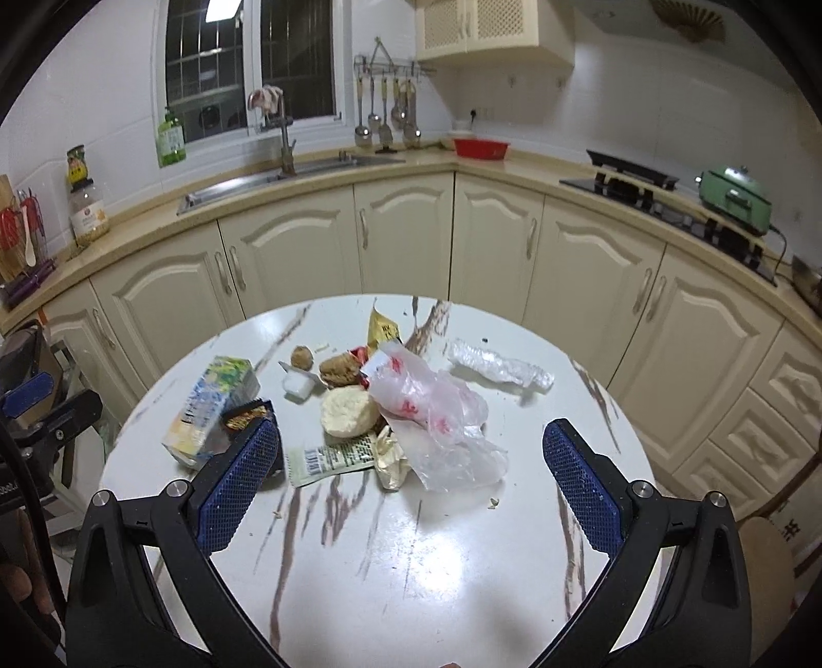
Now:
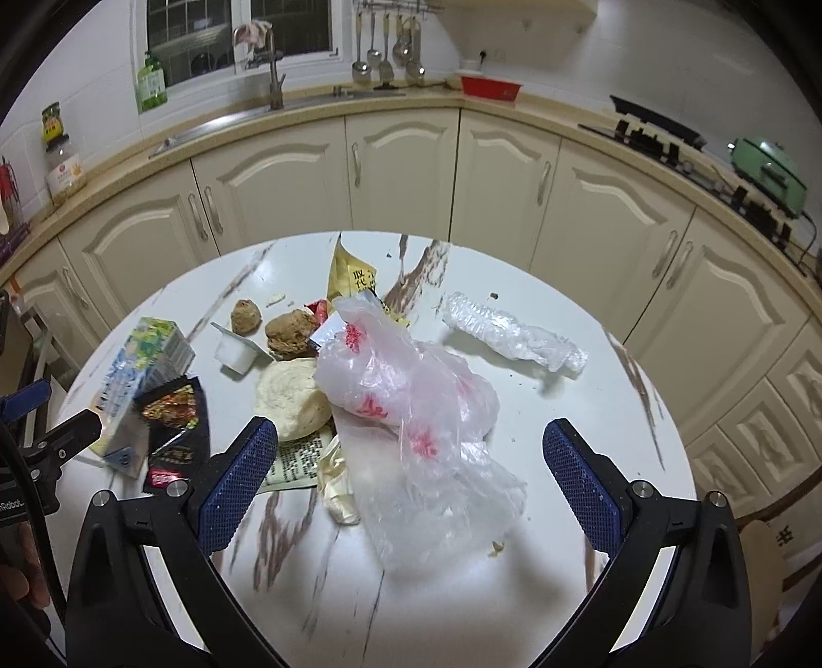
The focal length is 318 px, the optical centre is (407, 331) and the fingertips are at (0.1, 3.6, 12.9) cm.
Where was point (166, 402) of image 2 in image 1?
[246, 417]
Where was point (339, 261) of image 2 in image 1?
[373, 318]
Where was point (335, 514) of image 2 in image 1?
[383, 481]
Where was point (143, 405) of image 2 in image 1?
[227, 419]
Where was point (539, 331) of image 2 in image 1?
[516, 361]
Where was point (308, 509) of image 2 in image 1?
[362, 485]
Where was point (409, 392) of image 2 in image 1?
[431, 397]
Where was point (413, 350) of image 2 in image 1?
[431, 374]
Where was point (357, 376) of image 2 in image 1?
[399, 388]
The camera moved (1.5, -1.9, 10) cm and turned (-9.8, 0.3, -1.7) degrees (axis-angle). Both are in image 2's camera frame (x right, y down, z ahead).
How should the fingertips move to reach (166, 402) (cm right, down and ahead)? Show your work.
Same point in image 1: (246, 417)
Lens distortion: too large to triangulate
Depth by eye ≈ 17.0 cm
Right of the camera ≈ -16.8 cm
Down from the camera ≈ 5.0 cm
Offset = (right, down, depth) - fingertips = (-16.8, 5.0, 17.0) - (0.1, 3.6, 12.9) = (-16.9, 1.4, 4.1) cm
Between the fingers? no
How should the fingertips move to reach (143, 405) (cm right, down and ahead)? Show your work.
Same point in image 1: (227, 419)
Lens distortion: too large to triangulate
Depth by eye ≈ 15.9 cm
Right of the camera ≈ -18.3 cm
Down from the camera ≈ 5.2 cm
Offset = (right, down, depth) - fingertips = (-18.3, 5.2, 15.9) - (0.1, 3.6, 12.9) = (-18.4, 1.6, 3.0) cm
Between the fingers? no
